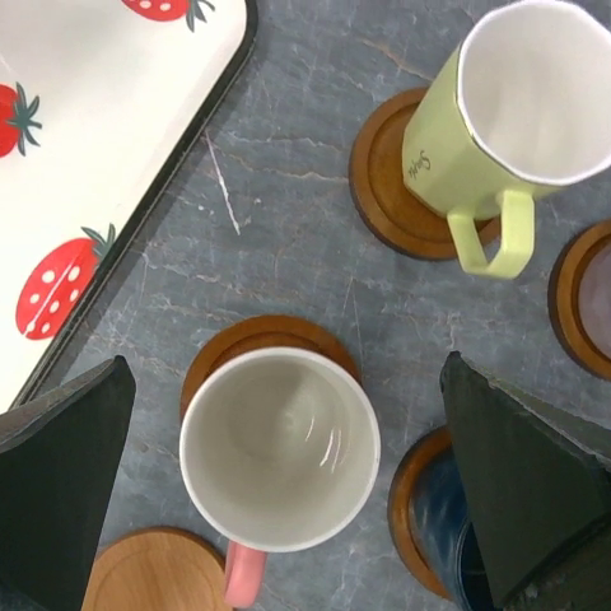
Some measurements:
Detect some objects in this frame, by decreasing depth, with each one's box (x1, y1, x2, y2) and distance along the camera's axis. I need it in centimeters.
- round wooden coaster: [349, 88, 500, 261], 33.9 cm
- round wooden coaster: [388, 426, 452, 600], 33.5 cm
- round wooden coaster: [179, 314, 362, 420], 32.7 cm
- round wooden coaster: [83, 527, 232, 611], 31.6 cm
- dark blue mug: [410, 449, 496, 611], 26.5 cm
- white mug pink handle: [225, 542, 266, 608], 22.9 cm

